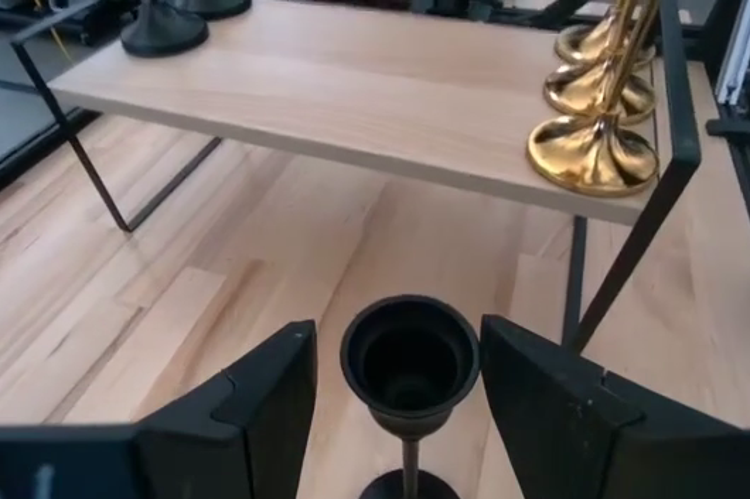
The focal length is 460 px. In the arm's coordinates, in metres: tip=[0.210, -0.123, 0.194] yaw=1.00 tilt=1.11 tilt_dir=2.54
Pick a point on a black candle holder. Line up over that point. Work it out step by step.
Black candle holder: at (411, 371)
Going straight down, the gripper lands at: (401, 344)
Offset right in the picture ≈ 0.003 m
Offset up in the picture ≈ -0.001 m
Picture right, in the arm's axes = (cos(yaw), sin(yaw)) = (cos(1.00), sin(1.00)) = (0.540, 0.841)
Picture up, in the arm's axes = (-sin(yaw), cos(yaw)) = (-0.841, 0.540)
Move = offset right × picture right + offset up × picture up = 0.003 × (0.540, 0.841) + (-0.001) × (-0.841, 0.540) = (0.002, 0.002) m
New position = tip + move = (0.210, -0.123) + (0.002, 0.002) = (0.212, -0.121) m
Distance to move = √(0.002² + 0.002²) = 0.003 m
Lined up already (within 0.02 m)? 0.003 < 0.02, so yes
